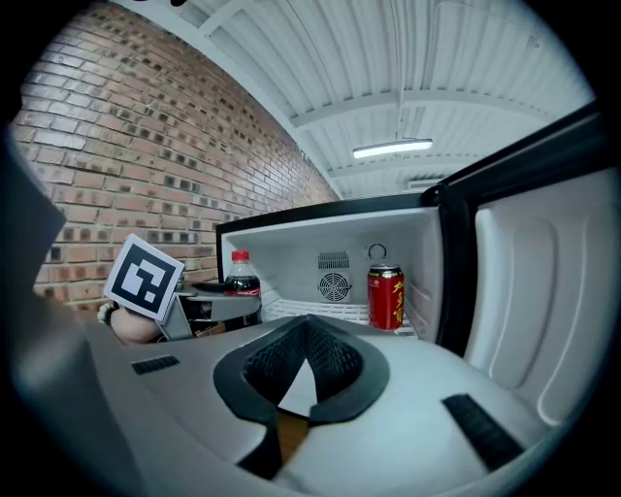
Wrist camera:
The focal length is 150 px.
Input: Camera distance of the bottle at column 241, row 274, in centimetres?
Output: Approximately 21.6 cm.
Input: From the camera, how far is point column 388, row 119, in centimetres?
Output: Close to 142.4 cm.
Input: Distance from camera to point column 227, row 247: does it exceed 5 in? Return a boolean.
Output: True
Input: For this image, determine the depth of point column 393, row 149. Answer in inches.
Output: Roughly 61.7 in.
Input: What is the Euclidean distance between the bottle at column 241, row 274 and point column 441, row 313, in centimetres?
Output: ~29.2 cm
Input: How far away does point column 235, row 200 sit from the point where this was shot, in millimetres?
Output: Roughly 779 mm.
